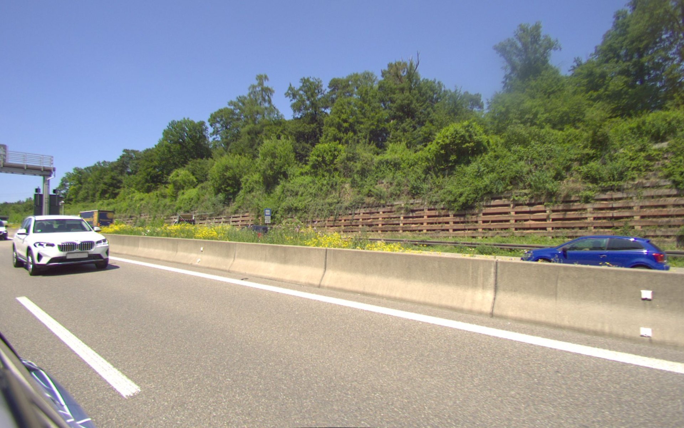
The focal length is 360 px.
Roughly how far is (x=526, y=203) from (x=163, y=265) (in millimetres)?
24836

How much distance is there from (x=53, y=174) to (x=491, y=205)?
124 feet

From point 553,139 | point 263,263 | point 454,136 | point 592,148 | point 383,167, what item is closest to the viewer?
point 263,263

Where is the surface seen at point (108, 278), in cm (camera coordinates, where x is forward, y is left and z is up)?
(932, 599, -166)

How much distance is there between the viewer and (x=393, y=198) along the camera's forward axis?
3411 centimetres

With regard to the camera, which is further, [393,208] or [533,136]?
[393,208]

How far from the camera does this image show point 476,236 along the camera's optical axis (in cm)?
2814

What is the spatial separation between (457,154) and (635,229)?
43.0 feet

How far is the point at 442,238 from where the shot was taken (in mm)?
28784

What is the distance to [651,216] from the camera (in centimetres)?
2177

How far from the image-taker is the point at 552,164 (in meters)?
25.9

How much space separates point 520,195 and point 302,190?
955 inches

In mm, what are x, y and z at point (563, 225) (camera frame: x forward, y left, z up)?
(24395, -15557, -840)

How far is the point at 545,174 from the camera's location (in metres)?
25.5

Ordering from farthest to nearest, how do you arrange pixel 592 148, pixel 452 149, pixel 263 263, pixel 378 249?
pixel 452 149 → pixel 592 148 → pixel 263 263 → pixel 378 249

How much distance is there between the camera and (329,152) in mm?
40693

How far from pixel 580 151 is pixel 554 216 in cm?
473

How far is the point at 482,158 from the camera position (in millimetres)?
29452

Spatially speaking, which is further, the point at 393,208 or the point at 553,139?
the point at 393,208

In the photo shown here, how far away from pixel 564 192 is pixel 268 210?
29.2 meters

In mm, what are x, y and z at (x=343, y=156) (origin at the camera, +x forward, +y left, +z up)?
(39194, -779, 6035)

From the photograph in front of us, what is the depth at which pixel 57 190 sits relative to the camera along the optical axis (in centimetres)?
3271

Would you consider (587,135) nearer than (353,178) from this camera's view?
Yes
